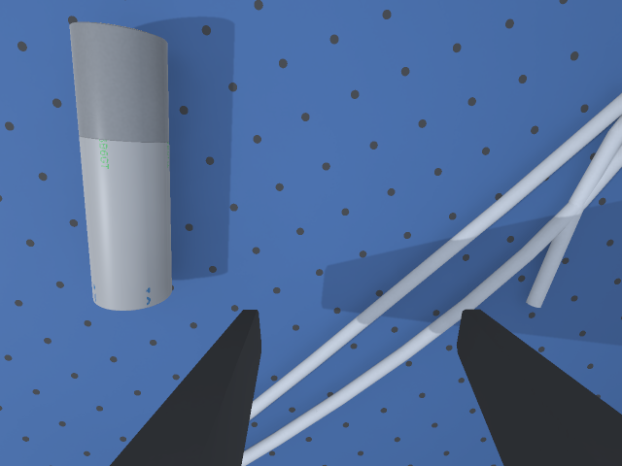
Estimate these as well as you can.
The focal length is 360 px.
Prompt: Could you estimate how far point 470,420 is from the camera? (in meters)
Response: 0.140 meters.

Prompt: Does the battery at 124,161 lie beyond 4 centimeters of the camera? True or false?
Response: True.

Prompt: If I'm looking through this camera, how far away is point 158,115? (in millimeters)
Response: 90 millimeters.

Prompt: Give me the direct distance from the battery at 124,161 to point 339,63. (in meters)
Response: 0.063 meters.

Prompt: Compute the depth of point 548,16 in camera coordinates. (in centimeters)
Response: 10.1 centimeters.

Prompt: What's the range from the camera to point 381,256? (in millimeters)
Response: 119 millimeters.

